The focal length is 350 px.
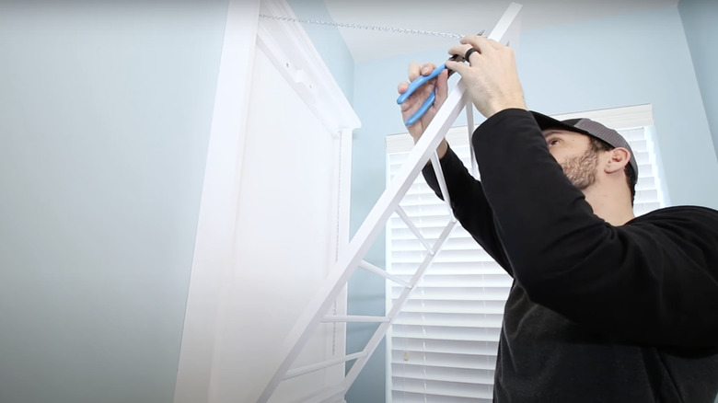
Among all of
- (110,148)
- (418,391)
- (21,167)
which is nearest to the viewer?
(21,167)

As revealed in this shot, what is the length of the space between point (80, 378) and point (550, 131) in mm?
969

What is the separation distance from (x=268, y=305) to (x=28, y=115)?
0.71m

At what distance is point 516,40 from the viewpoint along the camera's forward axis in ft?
2.43

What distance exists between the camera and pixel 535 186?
1.49 ft

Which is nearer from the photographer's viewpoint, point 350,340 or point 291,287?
point 291,287

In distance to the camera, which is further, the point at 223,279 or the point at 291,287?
the point at 291,287

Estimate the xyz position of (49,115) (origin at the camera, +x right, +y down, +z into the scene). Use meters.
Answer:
(-0.45, -0.12, 0.51)

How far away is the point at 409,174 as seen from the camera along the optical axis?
2.05 feet

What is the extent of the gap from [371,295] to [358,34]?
3.91ft

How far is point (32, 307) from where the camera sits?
0.48 meters

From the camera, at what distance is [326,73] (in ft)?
4.42

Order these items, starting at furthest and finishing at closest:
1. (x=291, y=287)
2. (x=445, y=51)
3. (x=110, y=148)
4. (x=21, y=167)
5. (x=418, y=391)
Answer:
(x=445, y=51), (x=418, y=391), (x=291, y=287), (x=110, y=148), (x=21, y=167)

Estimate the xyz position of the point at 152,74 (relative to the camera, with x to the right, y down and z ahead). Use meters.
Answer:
(-0.40, -0.24, 0.68)

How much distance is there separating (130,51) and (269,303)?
0.71 metres

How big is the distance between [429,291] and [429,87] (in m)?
0.96

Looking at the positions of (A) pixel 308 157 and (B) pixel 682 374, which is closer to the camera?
(B) pixel 682 374

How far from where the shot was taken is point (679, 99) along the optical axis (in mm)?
1364

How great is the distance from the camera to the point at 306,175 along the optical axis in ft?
4.34

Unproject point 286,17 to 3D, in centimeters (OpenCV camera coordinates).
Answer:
(-22, -55, 106)

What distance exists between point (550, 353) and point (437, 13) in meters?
1.38

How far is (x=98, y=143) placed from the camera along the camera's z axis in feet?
1.88

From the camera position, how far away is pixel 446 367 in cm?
139
